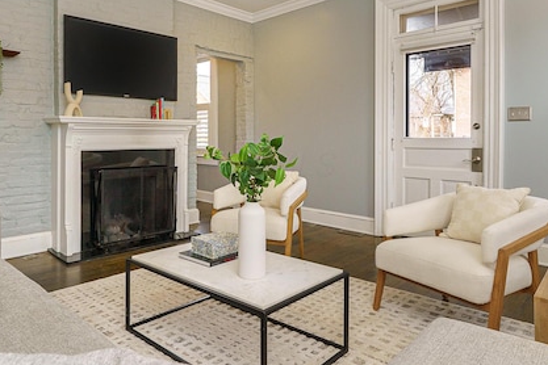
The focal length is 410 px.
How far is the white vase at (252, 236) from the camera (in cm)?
188.9
